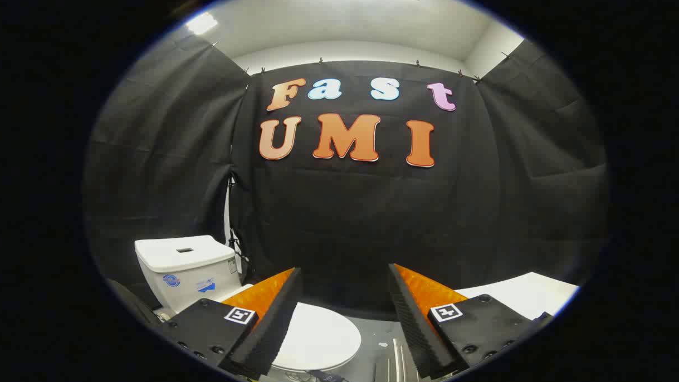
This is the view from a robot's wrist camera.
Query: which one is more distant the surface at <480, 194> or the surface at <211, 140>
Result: surface at <211, 140>
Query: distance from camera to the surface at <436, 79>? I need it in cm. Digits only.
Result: 97.6
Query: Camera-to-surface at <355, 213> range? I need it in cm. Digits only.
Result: 105.1
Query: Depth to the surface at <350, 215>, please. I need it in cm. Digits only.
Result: 105.8
